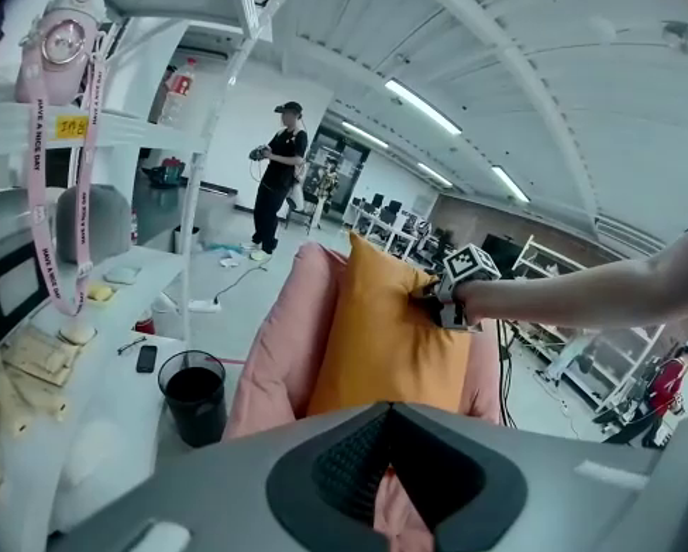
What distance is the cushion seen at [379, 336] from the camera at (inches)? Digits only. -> 15.8
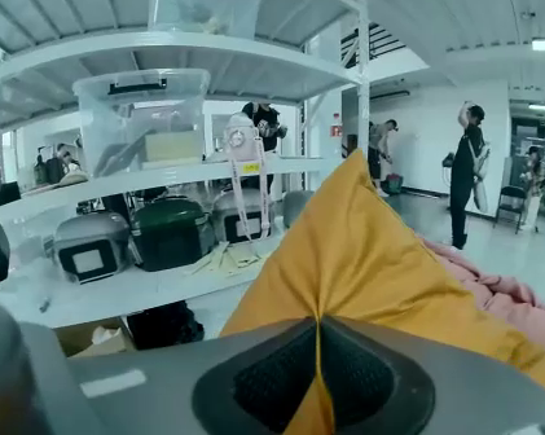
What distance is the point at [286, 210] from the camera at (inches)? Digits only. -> 46.3
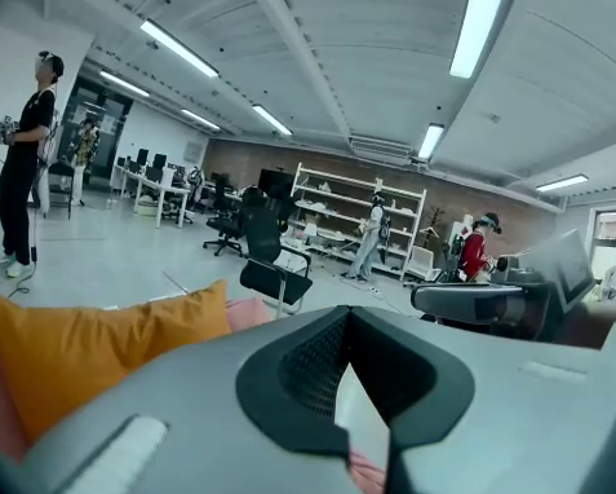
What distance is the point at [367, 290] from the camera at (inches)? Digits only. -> 122.2
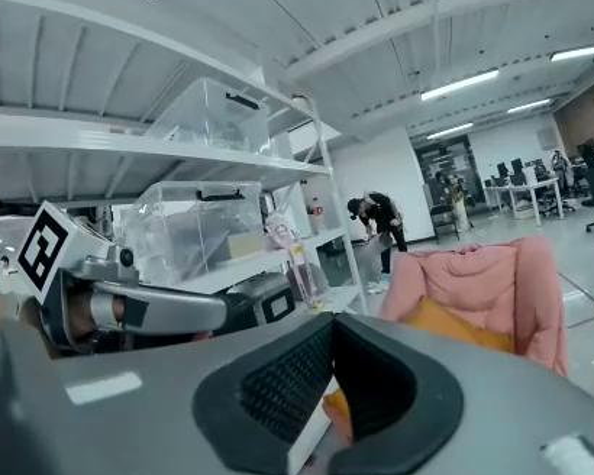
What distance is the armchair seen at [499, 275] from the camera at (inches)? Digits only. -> 23.3
